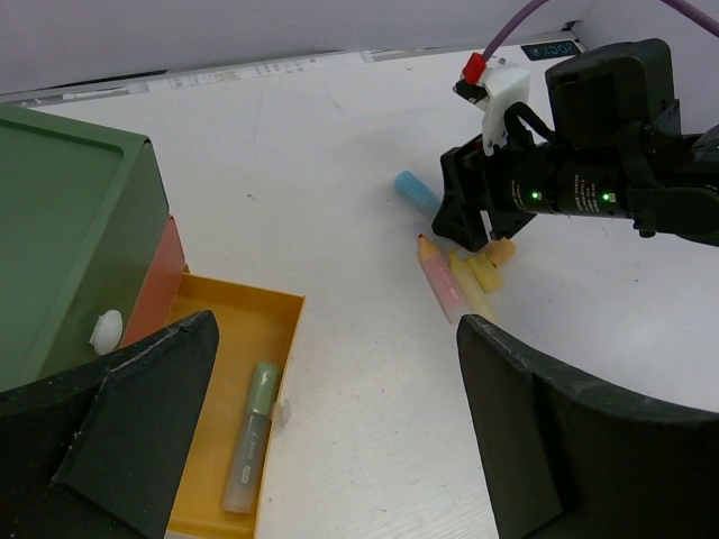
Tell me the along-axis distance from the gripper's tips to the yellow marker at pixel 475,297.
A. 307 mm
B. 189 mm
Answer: B
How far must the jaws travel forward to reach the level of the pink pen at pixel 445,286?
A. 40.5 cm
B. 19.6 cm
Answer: B
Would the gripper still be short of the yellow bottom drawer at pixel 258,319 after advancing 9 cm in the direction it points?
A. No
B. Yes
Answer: B
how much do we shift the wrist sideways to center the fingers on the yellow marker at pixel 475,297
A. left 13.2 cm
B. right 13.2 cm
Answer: B
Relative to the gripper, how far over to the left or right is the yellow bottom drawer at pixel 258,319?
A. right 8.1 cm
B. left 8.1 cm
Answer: B
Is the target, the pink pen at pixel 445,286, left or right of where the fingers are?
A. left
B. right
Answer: B
